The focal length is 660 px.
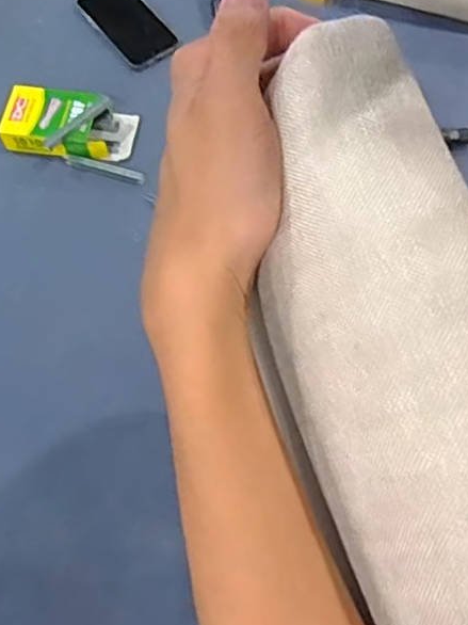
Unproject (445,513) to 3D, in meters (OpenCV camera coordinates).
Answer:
(0.066, 0.062, 0.202)

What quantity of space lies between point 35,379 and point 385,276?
0.562 meters

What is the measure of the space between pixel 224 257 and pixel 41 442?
1.671 ft

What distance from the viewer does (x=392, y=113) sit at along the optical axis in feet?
0.732

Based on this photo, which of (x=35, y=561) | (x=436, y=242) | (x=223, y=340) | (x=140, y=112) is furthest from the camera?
(x=140, y=112)

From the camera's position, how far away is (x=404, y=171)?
0.713 ft

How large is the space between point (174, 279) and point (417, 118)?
103 mm

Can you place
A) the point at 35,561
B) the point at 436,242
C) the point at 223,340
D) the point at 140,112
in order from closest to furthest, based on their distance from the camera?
the point at 436,242
the point at 223,340
the point at 35,561
the point at 140,112

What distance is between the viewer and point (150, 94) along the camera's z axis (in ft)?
2.806

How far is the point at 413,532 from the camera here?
213mm

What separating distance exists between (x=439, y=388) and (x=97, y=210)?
0.629 meters

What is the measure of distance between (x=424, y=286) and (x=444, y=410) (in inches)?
1.56

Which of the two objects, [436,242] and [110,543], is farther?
[110,543]

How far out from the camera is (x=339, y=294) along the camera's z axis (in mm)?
221

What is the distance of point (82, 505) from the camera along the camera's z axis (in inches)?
26.57

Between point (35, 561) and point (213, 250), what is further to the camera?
point (35, 561)

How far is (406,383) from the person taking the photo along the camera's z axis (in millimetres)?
208

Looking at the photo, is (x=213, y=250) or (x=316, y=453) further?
(x=316, y=453)

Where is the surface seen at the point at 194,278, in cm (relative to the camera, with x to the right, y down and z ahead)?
(-1.4, -1.2, 23.4)

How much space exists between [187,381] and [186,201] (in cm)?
6.4

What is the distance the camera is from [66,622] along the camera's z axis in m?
0.638

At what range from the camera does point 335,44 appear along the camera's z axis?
229 millimetres

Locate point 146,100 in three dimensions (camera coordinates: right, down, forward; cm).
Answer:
(-11.2, -27.4, 85.5)
